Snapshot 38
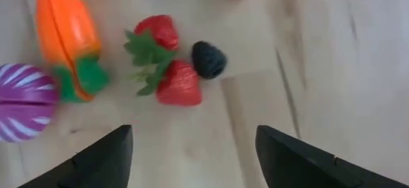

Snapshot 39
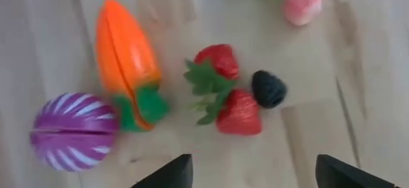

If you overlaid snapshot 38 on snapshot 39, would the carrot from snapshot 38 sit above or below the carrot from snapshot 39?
above
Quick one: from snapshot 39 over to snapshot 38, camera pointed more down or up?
down
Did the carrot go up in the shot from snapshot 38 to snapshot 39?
no
